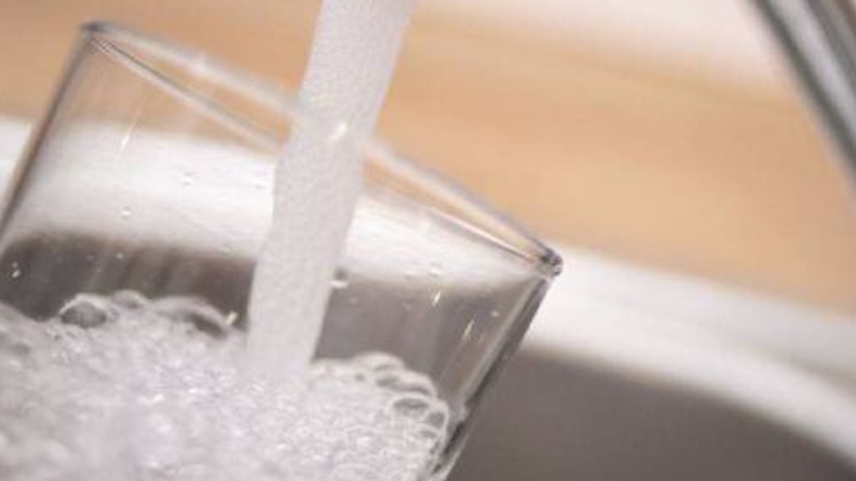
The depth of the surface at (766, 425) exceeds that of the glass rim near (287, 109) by 26.4 cm.
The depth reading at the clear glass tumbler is 40.4 cm.
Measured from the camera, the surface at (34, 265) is 41.9 cm away.
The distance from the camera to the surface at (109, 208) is 41.8 cm.
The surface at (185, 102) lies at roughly 41.6 cm from the camera.
